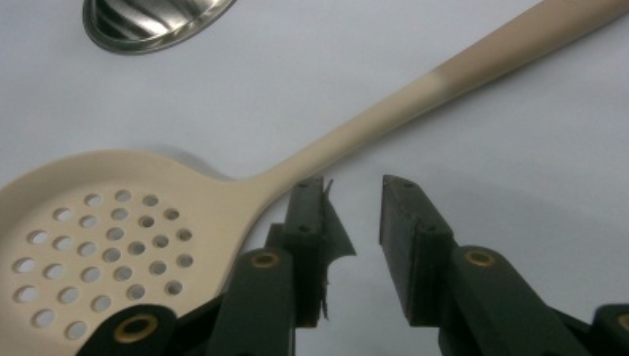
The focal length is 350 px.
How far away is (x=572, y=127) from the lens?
0.469 ft

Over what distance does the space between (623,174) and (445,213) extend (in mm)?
69

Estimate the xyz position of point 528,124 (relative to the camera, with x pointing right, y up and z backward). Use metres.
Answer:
(0.094, 0.023, -0.149)

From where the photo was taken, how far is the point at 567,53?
0.507ft

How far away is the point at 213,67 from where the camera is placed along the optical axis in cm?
21.5

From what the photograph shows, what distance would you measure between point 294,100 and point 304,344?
121 millimetres

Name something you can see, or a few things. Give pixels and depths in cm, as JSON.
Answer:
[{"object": "skimmer", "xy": [105, 237], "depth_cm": 15.7}]

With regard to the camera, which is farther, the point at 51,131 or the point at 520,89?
the point at 51,131

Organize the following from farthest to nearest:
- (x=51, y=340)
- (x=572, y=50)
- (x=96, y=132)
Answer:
(x=96, y=132), (x=572, y=50), (x=51, y=340)

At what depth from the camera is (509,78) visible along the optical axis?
6.25 inches

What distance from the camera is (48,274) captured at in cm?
14.7

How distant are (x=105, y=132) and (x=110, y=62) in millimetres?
58

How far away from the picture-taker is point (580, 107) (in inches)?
5.71

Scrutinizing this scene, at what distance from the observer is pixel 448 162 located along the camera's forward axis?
0.503ft

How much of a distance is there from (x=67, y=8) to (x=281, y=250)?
1.074 ft

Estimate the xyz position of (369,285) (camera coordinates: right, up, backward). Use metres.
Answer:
(0.023, -0.045, -0.145)

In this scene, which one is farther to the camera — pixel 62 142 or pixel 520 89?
pixel 62 142

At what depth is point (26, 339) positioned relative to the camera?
0.424ft
